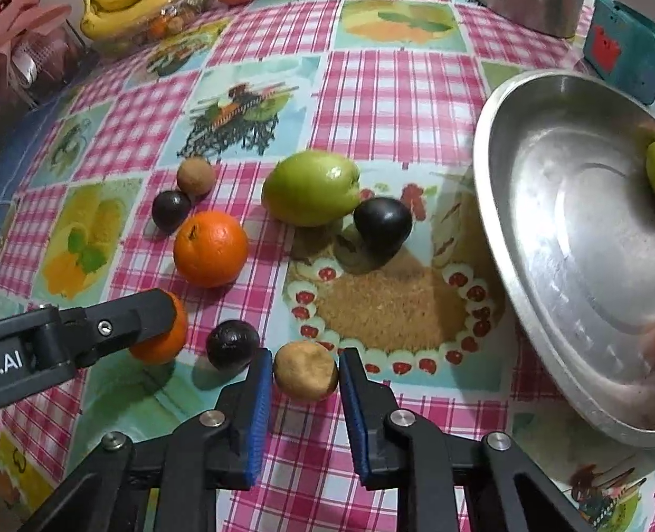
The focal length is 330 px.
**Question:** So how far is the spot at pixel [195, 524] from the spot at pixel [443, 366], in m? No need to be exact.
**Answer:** 0.12

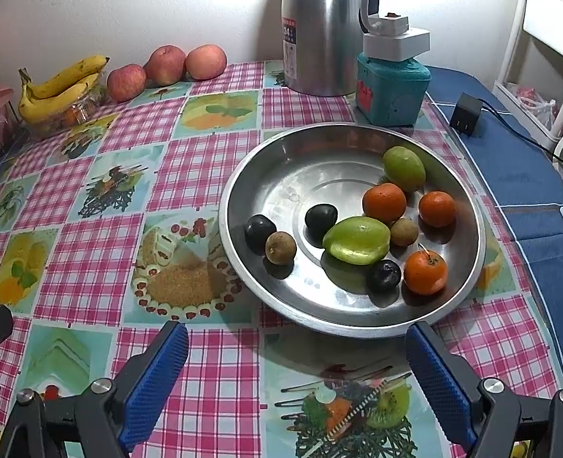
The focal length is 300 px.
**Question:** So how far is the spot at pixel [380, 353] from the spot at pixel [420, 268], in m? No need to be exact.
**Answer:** 0.07

